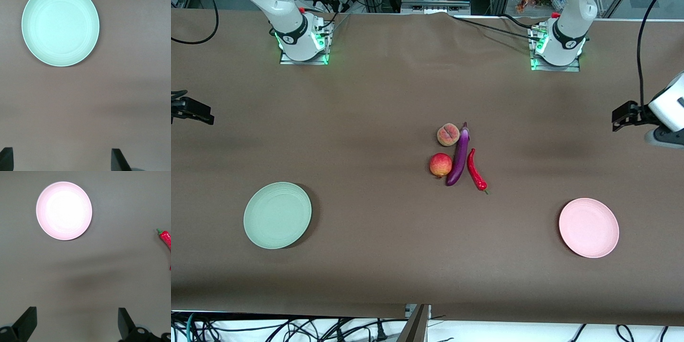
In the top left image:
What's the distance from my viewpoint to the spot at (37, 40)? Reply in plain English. Estimated at 50.9 centimeters.
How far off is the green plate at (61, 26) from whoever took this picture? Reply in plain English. 50.7 centimeters or so.
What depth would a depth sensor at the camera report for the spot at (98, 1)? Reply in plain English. 49.9 centimeters.
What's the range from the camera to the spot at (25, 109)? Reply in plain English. Around 56.1 centimeters.
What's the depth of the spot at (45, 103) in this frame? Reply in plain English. It's about 56.0 centimeters away.
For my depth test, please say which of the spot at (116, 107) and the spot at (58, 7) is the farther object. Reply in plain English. The spot at (116, 107), by depth.
